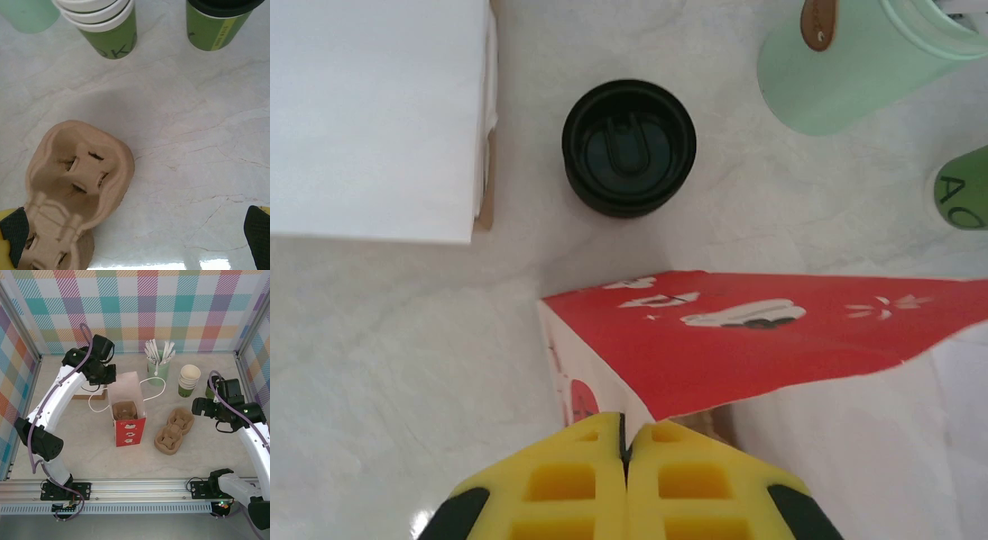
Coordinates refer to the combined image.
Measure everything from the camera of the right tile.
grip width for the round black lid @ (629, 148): 8.9 centimeters
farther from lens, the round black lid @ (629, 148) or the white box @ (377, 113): the round black lid
